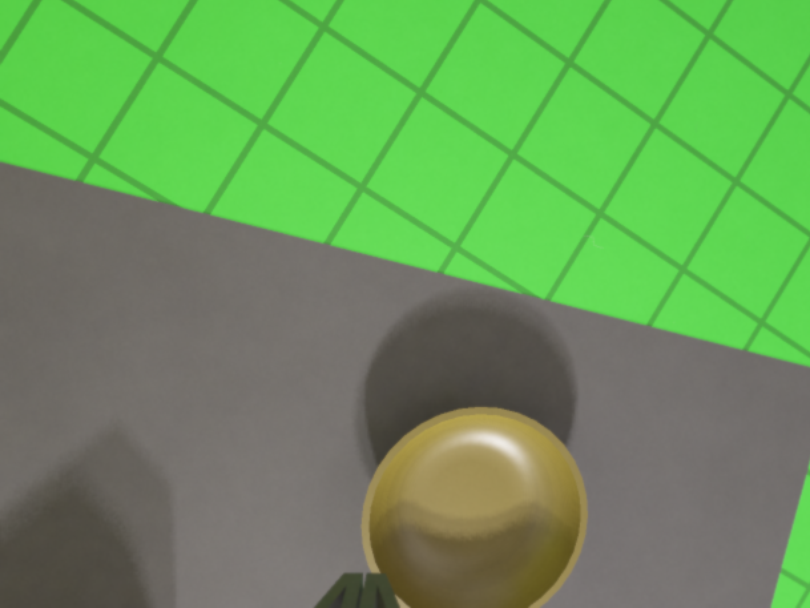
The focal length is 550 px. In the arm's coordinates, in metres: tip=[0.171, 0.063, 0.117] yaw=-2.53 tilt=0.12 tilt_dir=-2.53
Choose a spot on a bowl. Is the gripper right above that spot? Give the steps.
Bowl: at (475, 512)
Going straight down, the gripper lands at: (359, 414)
Error right in the image ≈ 0.051 m
Error up in the image ≈ -0.043 m
Image right, in the arm's axes = (cos(yaw), sin(yaw)) = (cos(-2.53), sin(-2.53)) = (-0.819, -0.574)
Image up, in the arm's axes = (-sin(yaw), cos(yaw)) = (0.574, -0.819)
Move = error right × image right + error up × image up = 0.051 × (-0.819, -0.574) + (-0.043) × (0.574, -0.819) = (-0.066, 0.006) m
Target = tip + move = (0.171, 0.063) + (-0.066, 0.006) = (0.105, 0.069) m
Distance to move = √((-0.066)² + 0.006²) = 0.066 m
Lined up (within 0.02 m)? 0.066 ≥ 0.02, so no
